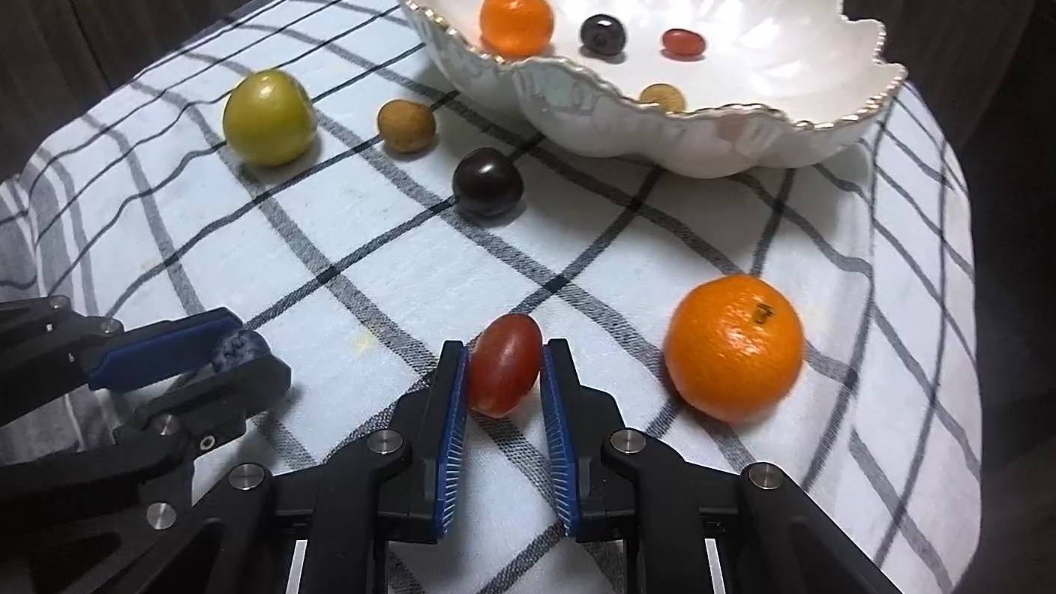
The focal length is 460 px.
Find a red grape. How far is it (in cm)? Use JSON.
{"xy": [505, 363], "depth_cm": 11.4}
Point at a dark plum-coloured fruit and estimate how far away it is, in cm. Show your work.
Pixel: (488, 183)
Opposite edges: (453, 193), (522, 179)
Size in pixels = √((522 - 453)² + (193 - 179)²) = 70 px
True size ≈ 2.8 cm
Distance from the camera = focal length × true size / size in pixels = 460 × 2.8 / 70 = 18.4 cm
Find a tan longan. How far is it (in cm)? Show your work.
Pixel: (406, 125)
Opposite edges: (401, 98), (413, 157)
Size in pixels = √((413 - 401)² + (157 - 98)²) = 60 px
True size ≈ 2.8 cm
Distance from the camera = focal length × true size / size in pixels = 460 × 2.8 / 60 = 21.5 cm
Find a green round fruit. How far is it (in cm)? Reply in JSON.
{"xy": [269, 118], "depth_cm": 18.2}
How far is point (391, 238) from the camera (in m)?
0.182
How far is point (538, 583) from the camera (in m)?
0.100
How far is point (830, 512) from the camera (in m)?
0.095
